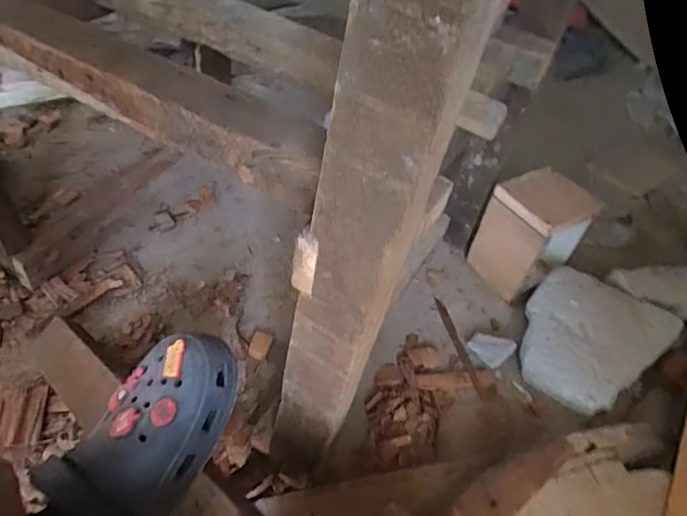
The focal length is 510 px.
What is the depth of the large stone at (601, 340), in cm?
73.0
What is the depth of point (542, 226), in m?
0.739
